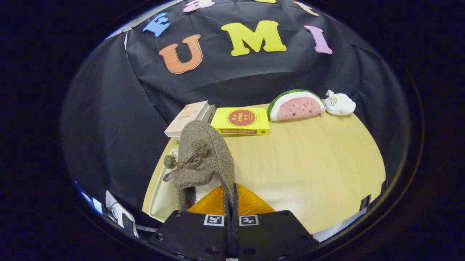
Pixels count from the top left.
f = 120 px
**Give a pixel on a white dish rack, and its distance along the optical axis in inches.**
not found

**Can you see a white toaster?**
no

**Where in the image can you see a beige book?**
x=186, y=117

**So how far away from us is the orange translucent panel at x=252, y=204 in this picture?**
3.4 in

